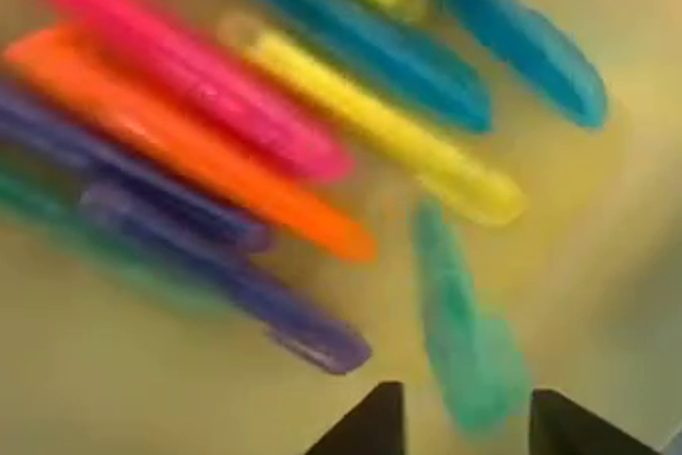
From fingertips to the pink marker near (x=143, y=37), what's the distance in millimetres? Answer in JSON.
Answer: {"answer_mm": 99}
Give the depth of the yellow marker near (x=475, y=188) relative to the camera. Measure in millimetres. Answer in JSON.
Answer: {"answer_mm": 167}
